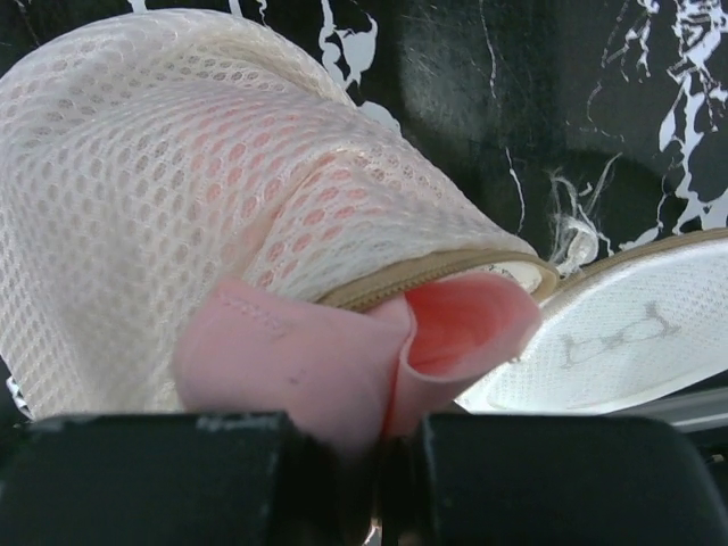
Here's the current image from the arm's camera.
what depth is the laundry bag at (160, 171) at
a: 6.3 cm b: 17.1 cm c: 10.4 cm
c
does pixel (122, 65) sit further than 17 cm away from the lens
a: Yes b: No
b
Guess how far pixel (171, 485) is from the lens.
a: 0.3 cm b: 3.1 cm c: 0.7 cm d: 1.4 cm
b
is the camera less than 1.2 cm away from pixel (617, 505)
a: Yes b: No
b
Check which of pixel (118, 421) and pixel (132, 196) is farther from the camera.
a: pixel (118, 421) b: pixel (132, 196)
b
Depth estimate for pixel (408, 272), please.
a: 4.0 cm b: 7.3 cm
b
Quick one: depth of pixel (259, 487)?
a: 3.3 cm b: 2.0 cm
a
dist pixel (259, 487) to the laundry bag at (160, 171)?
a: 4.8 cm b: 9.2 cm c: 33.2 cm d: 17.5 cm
b
